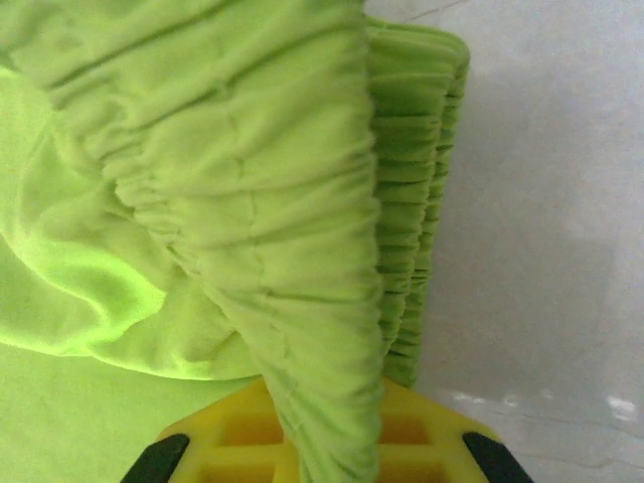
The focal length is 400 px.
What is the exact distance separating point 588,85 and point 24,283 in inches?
5.66

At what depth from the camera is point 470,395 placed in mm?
95

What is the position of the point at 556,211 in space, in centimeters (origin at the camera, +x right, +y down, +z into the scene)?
(4.8, -0.6, 7.8)

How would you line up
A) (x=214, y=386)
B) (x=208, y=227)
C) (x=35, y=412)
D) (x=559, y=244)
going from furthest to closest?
(x=35, y=412) → (x=214, y=386) → (x=559, y=244) → (x=208, y=227)

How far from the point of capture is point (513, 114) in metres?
0.08

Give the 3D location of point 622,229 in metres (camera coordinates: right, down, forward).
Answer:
(0.058, -0.002, 0.075)

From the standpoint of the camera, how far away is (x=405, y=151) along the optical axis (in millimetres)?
76

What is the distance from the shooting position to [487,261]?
3.38 inches

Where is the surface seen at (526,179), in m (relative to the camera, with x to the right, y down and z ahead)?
(0.042, -0.013, 0.079)

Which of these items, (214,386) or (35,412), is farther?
(35,412)

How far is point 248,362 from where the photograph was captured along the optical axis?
9.4cm

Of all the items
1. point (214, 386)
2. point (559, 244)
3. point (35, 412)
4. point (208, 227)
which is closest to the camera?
point (208, 227)

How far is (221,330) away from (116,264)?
1.18 inches

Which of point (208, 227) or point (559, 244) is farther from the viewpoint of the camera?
point (559, 244)

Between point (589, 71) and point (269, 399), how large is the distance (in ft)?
0.28

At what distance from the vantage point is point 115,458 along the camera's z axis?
0.400ft

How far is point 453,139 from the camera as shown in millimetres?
80

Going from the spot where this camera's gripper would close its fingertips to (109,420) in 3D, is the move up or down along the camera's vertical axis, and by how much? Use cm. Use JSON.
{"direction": "down", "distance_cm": 1.9}

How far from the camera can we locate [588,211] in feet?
0.25

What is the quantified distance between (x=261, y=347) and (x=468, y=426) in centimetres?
3.6

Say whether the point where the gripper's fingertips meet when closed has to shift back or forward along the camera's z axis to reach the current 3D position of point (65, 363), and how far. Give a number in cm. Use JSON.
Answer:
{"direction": "forward", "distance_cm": 2.7}

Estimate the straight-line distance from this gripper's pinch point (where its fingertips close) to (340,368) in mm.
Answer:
40

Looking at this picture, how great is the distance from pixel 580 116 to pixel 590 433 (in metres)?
0.07

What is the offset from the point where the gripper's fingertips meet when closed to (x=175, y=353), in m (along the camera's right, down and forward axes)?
(-0.035, -0.009, 0.001)

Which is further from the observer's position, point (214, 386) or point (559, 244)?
point (214, 386)

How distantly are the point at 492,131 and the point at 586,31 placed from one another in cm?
2.2

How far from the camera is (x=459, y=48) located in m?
0.07
